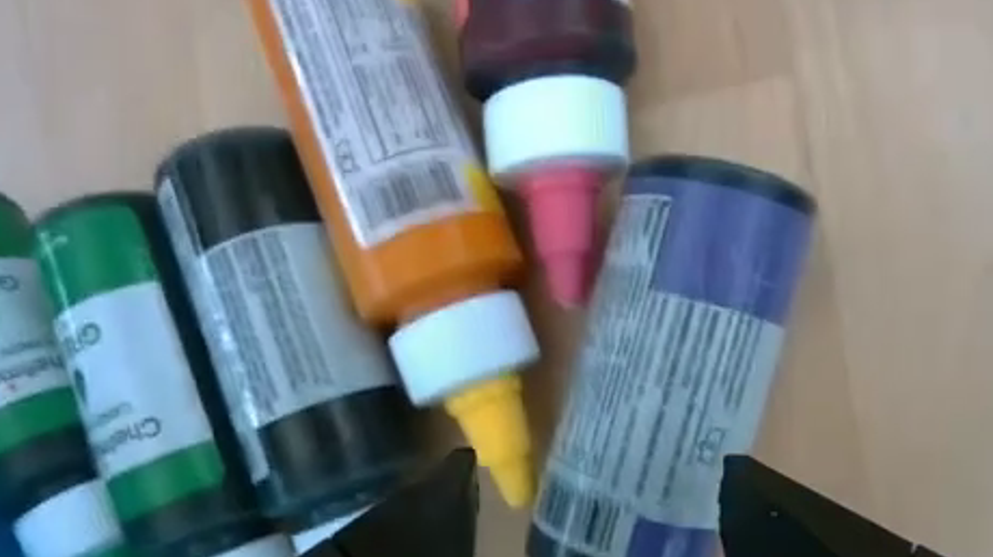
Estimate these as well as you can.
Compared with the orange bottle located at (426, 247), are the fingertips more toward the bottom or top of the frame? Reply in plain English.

The fingertips are closer to the bottom edge than the orange bottle located at (426, 247).

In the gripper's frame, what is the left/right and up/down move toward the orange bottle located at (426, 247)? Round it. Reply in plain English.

Shift 0.03 m to the left and 0.03 m up.

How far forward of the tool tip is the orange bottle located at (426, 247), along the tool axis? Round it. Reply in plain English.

It's 0.03 m.

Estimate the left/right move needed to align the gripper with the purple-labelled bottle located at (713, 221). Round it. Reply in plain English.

Should be 0.02 m to the right.

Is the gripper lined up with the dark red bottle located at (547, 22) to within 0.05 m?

no

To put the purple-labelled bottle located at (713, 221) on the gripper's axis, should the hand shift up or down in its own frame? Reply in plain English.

Shift up.

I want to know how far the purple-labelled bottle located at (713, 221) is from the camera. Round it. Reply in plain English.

I'd say 0.11 m.

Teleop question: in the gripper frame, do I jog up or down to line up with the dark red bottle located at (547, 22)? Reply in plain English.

The gripper should go up.

